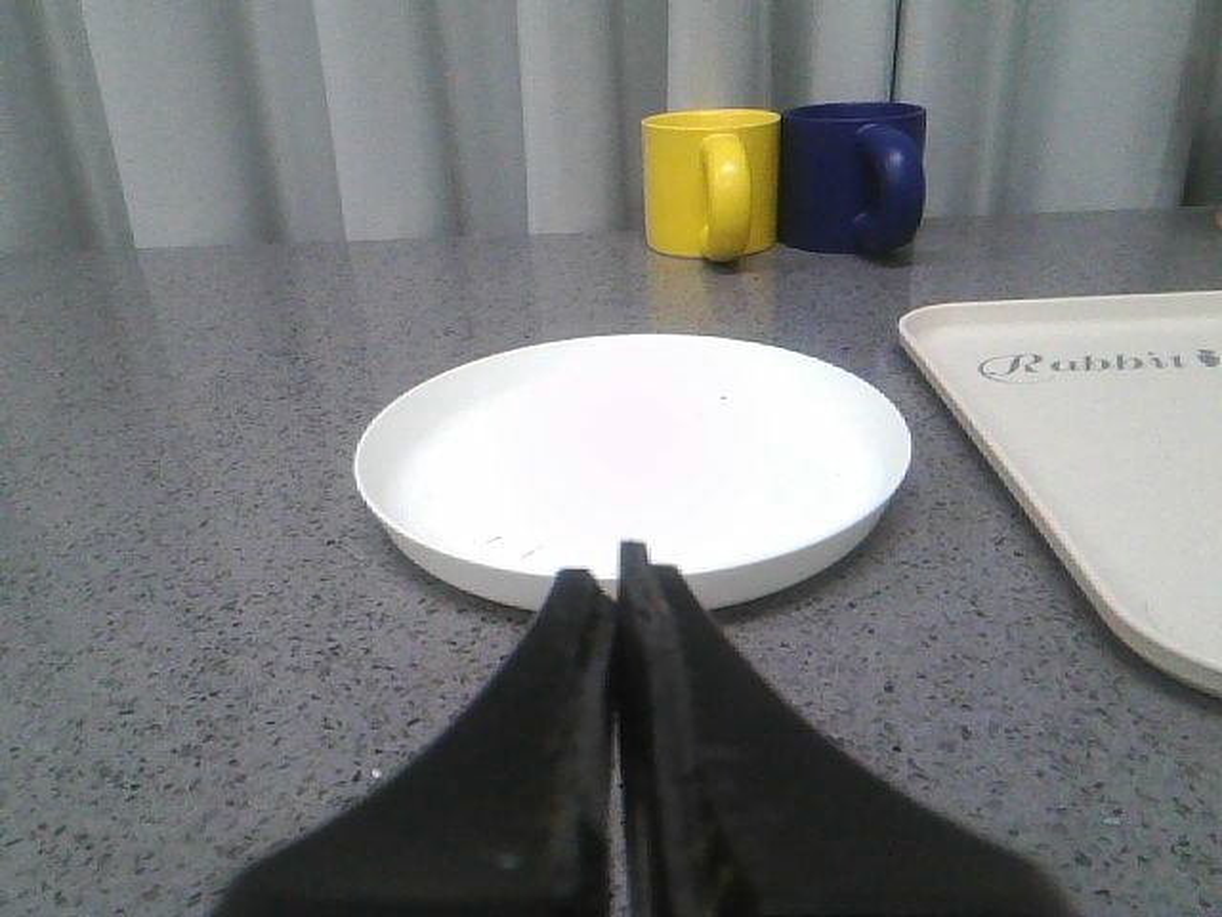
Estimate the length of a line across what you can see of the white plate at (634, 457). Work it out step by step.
Actual size ~ 17.3 cm
Opposite edges: (354, 475), (909, 469)
Apparent size = sqrt((909 - 354)**2 + (475 - 469)**2) = 555 px
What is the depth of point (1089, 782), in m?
0.20
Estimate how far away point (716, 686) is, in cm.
8.8
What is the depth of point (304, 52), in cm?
65.2
